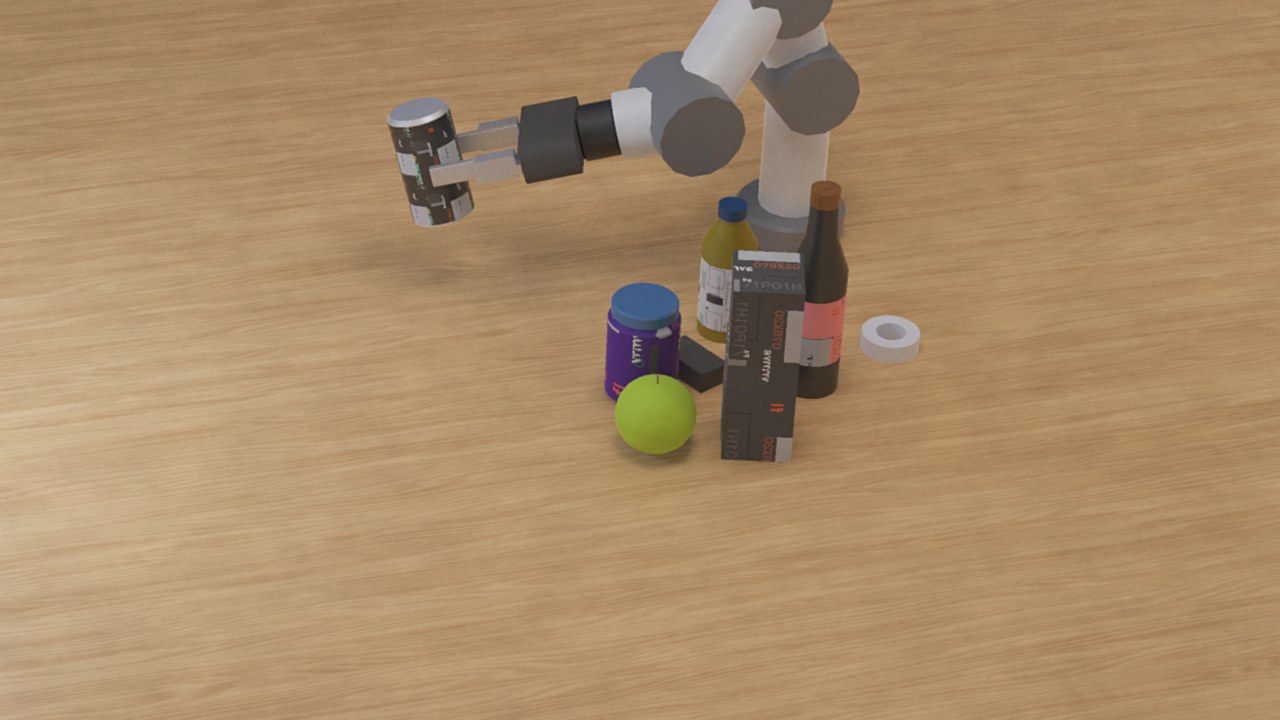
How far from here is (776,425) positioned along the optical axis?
292.1 cm

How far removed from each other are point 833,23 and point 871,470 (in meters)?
0.937

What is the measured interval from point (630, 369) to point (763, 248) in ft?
1.133

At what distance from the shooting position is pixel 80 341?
10.062 feet

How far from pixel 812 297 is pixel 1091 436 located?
0.316 m

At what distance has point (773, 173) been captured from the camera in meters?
3.242

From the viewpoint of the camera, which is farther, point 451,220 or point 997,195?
point 997,195

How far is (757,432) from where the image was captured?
9.601 ft

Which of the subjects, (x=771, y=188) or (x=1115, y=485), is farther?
(x=771, y=188)

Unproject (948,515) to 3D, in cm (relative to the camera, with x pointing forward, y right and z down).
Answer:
(288.7, 29.7, 15.0)

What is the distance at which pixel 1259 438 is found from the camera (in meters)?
3.018

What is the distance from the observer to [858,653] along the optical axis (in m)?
2.709

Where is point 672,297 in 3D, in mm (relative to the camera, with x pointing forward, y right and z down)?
(2980, 32, -62)

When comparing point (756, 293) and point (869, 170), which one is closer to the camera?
point (756, 293)

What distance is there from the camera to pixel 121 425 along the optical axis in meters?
2.949

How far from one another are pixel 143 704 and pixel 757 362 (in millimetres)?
677

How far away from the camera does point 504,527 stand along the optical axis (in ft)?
9.319
